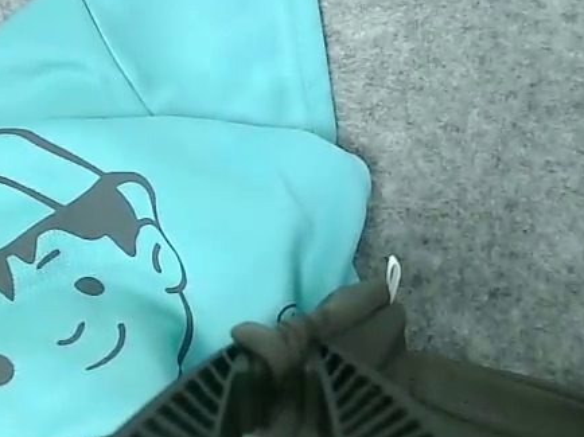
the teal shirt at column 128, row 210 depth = 8 inches
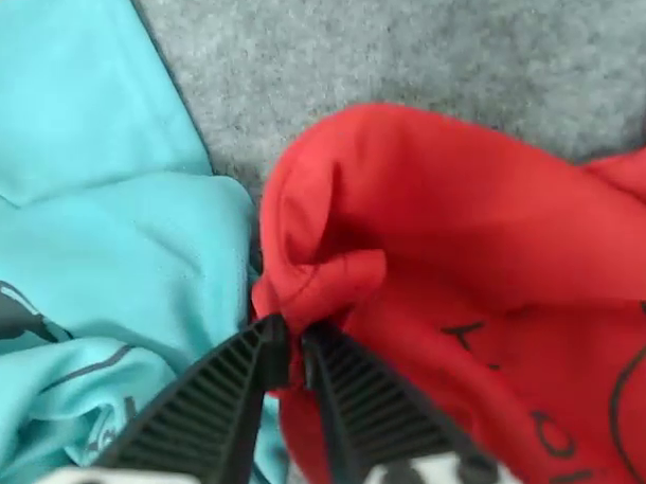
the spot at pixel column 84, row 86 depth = 7 inches
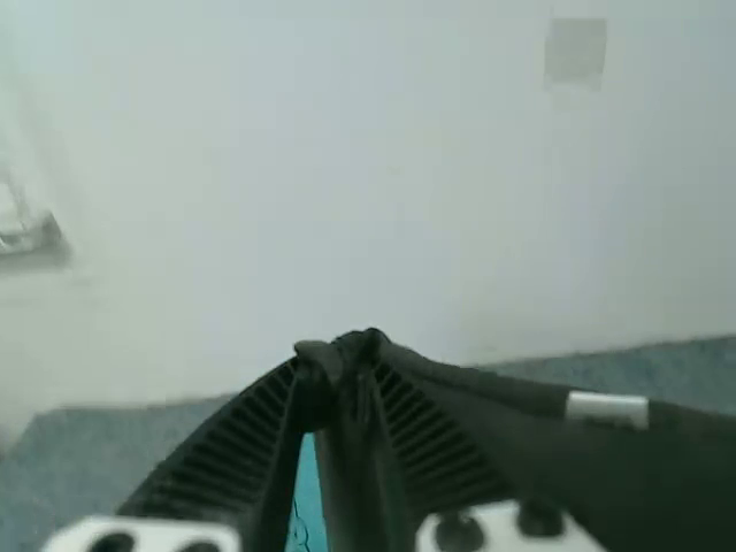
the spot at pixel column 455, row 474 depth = 3 inches
